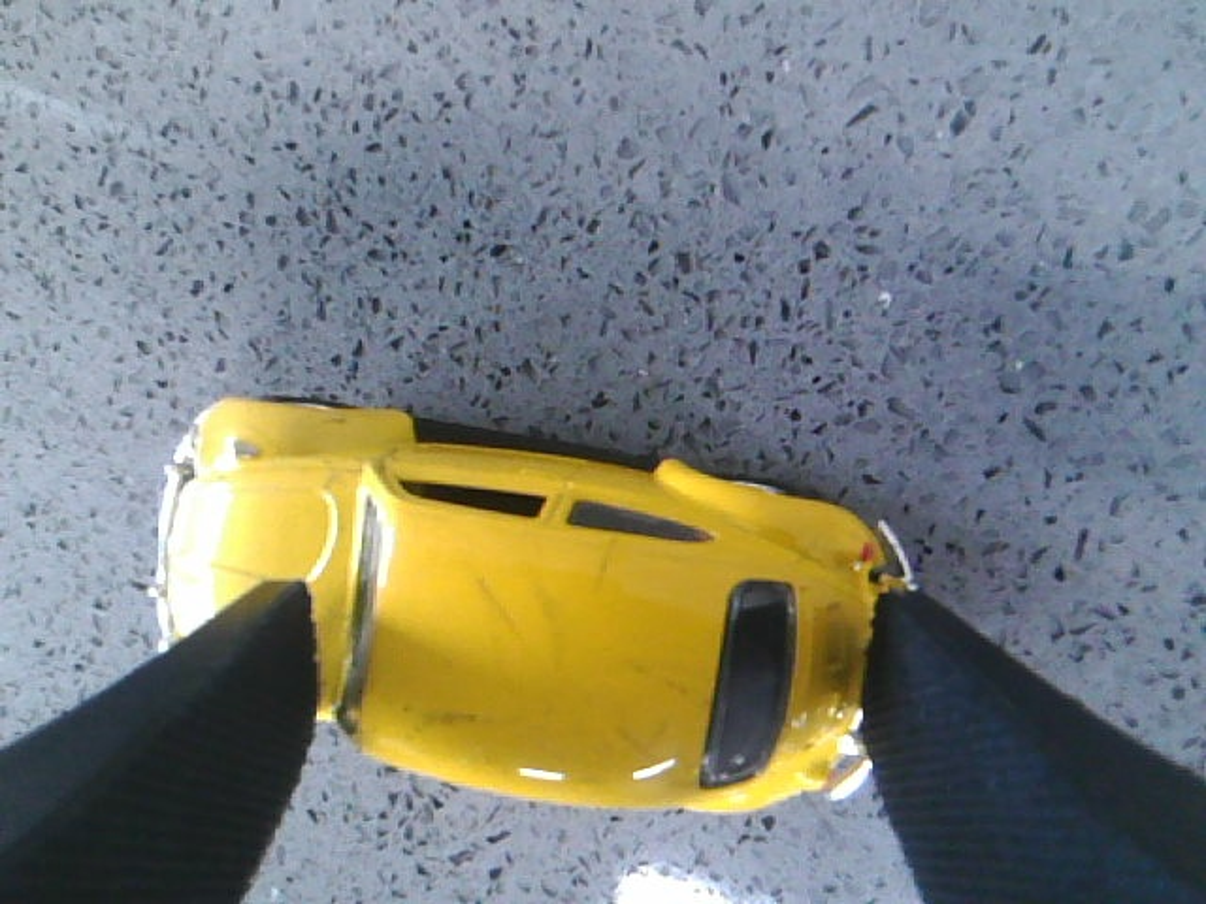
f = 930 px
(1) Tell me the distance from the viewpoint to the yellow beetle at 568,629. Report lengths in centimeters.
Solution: About 10.9cm.
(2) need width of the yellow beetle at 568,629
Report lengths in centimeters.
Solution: Maybe 4.3cm.
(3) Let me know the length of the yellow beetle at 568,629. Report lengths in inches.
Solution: About 3.7in, I think.
